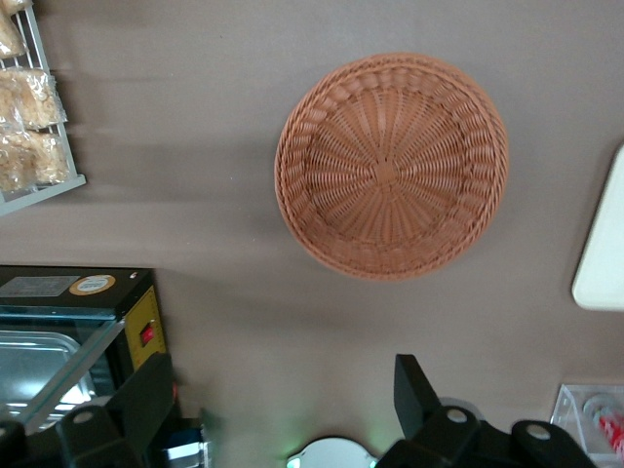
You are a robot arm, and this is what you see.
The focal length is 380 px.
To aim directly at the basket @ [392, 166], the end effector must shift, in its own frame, up.
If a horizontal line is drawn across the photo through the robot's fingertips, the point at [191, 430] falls below it.
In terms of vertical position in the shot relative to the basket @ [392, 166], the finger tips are further down.
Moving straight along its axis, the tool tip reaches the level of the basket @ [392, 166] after 14.4 in.
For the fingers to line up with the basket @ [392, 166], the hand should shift 4.7 in right.
